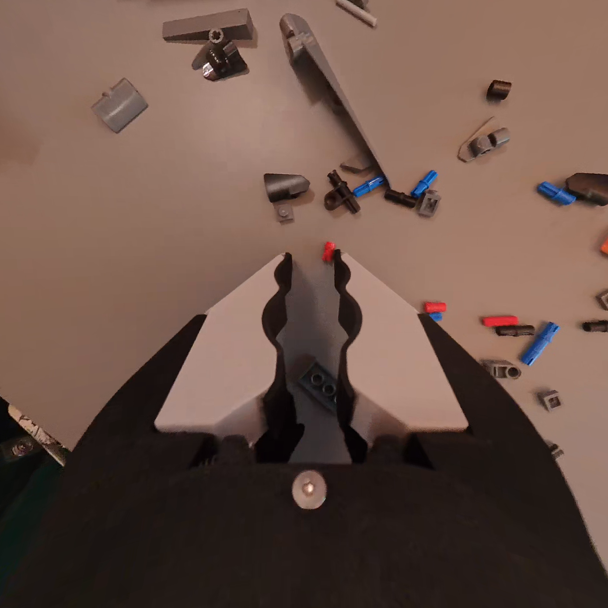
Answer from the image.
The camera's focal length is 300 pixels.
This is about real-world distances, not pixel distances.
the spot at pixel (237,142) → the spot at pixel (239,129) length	0.7 centimetres
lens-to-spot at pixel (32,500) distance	18.9 centimetres
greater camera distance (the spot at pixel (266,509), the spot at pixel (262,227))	The spot at pixel (262,227)
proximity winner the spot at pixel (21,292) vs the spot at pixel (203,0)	The spot at pixel (203,0)
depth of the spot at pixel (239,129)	15.3 centimetres
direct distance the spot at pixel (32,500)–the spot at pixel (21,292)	12.3 centimetres
